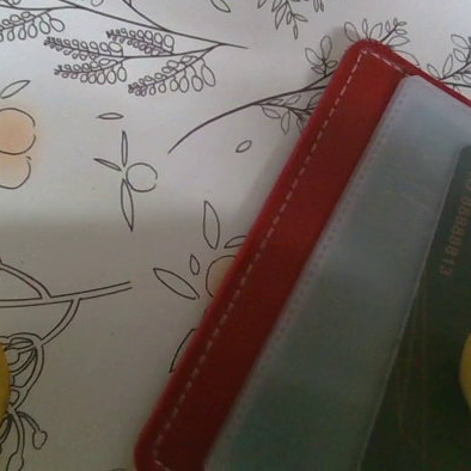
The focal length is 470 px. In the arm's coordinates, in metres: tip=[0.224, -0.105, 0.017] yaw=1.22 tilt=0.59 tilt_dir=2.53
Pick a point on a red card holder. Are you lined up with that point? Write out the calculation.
Red card holder: pixel (177, 440)
Going straight down, the gripper lands at: (234, 352)
Gap right in the image ≈ -0.012 m
Gap up in the image ≈ -0.017 m
Image right, in the arm's axes = (cos(yaw), sin(yaw)) = (cos(1.22), sin(1.22)) = (0.344, 0.939)
Image up, in the arm's axes = (-sin(yaw), cos(yaw)) = (-0.939, 0.344)
Move = gap right × image right + gap up × image up = -0.012 × (0.344, 0.939) + (-0.017) × (-0.939, 0.344) = (0.012, -0.017) m
Goal = tip + move = (0.224, -0.105) + (0.012, -0.017) = (0.236, -0.122) m
Distance to move = √(0.012² + (-0.017)²) = 0.021 m
Lined up (within 0.02 m)? 0.021 ≥ 0.02, so no
